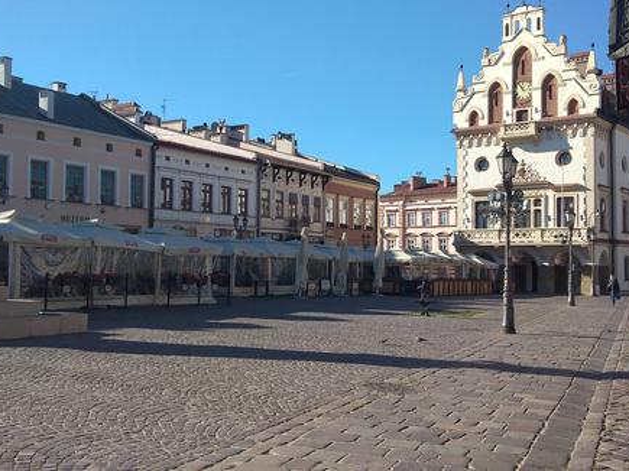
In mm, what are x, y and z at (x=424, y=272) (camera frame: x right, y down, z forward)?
(7377, 2476, 52766)

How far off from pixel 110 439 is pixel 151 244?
2096 cm

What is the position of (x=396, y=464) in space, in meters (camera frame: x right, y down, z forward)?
(0.64, 1.78, 6.11)

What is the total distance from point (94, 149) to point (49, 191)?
12.0 feet

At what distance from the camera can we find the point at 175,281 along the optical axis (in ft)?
97.4

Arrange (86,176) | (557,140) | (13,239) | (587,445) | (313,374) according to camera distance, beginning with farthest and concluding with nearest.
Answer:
1. (557,140)
2. (86,176)
3. (13,239)
4. (313,374)
5. (587,445)

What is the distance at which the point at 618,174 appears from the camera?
2360 inches

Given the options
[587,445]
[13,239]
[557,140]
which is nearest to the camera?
[587,445]

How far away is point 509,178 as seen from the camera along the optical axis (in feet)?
64.6

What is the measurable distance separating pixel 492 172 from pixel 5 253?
141ft

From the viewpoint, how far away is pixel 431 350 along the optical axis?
1470cm

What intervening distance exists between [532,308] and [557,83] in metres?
30.0

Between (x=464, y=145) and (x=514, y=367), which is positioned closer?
(x=514, y=367)

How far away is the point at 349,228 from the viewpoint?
6164 centimetres

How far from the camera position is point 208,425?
7.44 meters

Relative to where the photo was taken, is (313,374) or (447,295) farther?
(447,295)

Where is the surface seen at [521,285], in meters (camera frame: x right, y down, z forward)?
(15.92, 3.84, 60.49)

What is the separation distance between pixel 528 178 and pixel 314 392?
52951mm

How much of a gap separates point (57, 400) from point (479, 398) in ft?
15.6

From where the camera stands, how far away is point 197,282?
30.3 meters

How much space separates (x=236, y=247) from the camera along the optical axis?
34.1 metres

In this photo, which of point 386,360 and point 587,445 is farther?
point 386,360

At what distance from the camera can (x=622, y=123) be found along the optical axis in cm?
6125
